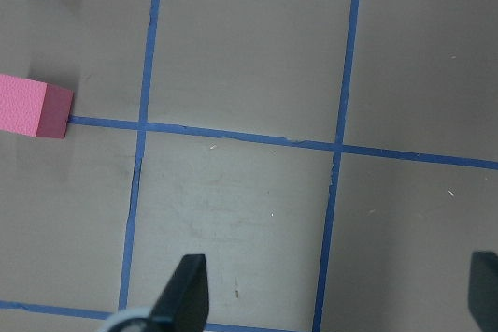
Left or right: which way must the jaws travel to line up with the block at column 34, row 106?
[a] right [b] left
[b] left
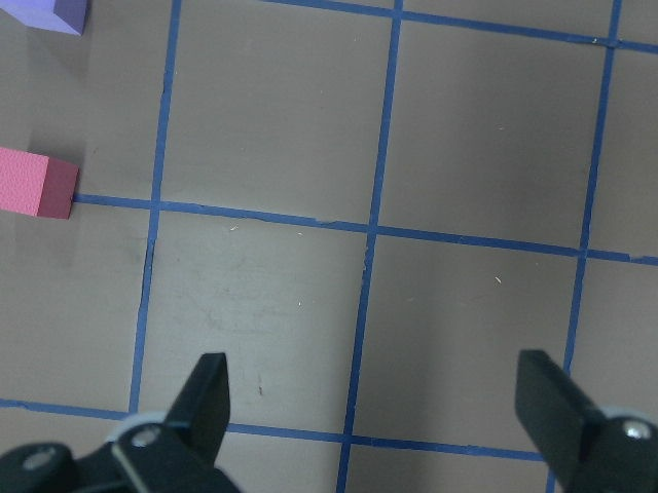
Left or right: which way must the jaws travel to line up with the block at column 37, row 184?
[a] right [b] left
[b] left
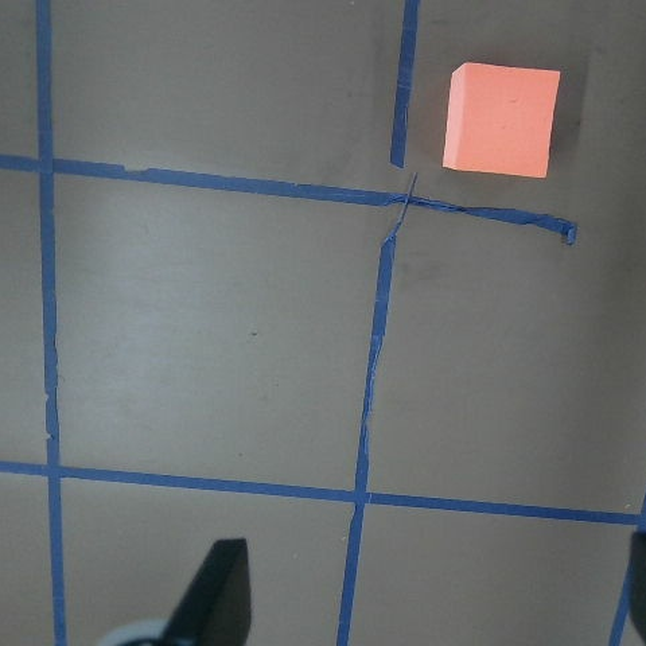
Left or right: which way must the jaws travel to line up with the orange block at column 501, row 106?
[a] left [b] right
[b] right
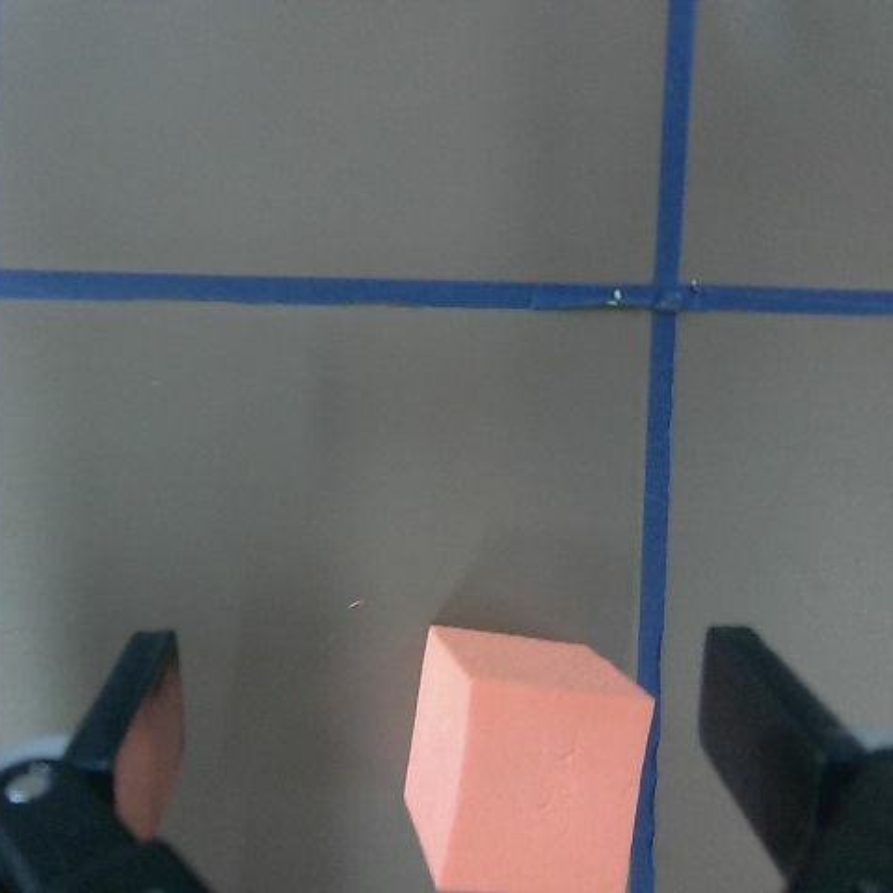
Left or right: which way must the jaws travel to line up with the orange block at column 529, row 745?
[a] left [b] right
[b] right
